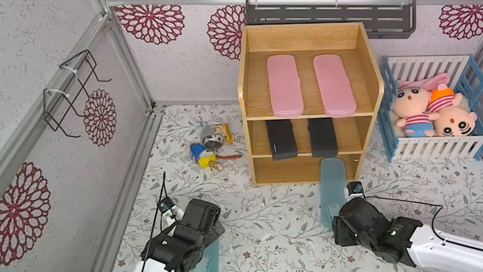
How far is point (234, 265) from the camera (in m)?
0.861
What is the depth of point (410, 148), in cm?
102.9
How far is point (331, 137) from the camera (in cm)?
89.7
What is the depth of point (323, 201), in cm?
95.7
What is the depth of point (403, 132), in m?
1.049
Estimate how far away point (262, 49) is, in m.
0.915
